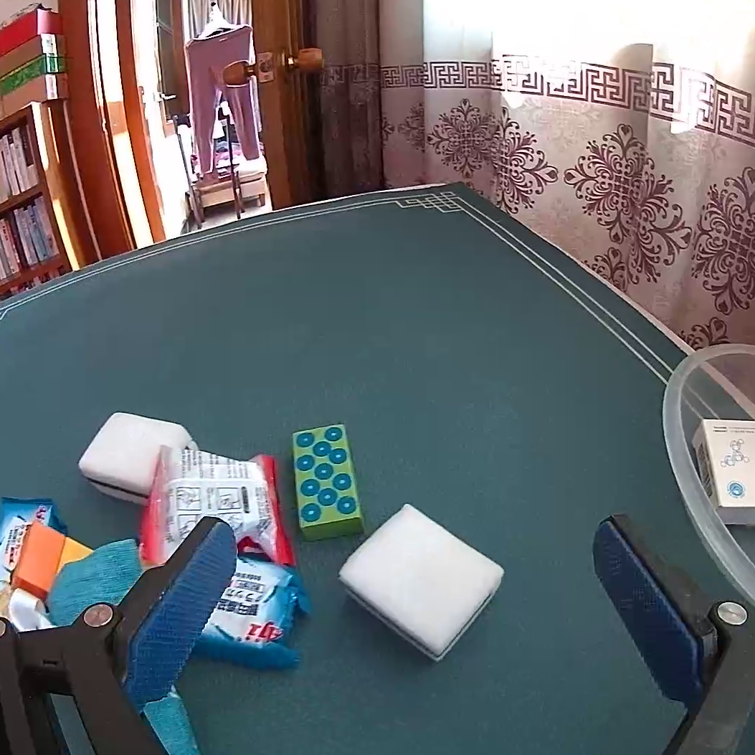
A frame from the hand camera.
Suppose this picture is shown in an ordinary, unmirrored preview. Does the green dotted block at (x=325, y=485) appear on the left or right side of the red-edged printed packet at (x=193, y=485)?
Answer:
right
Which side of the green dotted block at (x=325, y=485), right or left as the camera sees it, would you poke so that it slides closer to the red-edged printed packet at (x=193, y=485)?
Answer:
right
